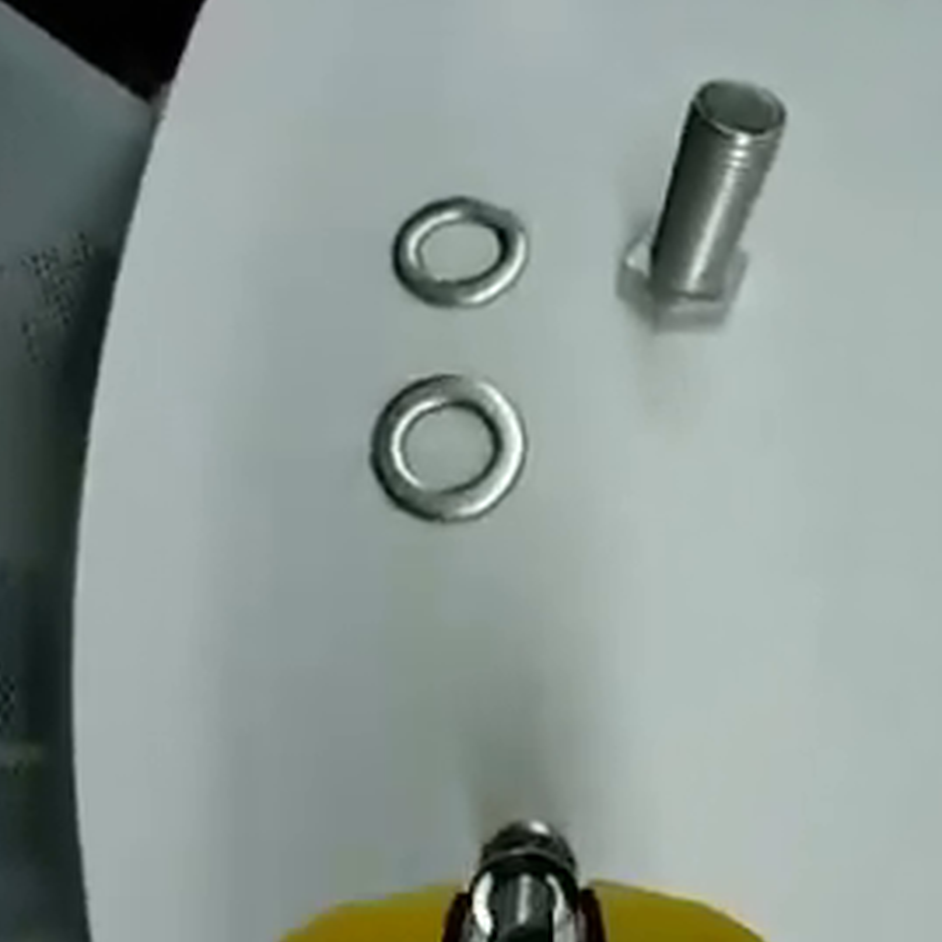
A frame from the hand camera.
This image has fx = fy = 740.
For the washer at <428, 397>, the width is 3.6 cm.
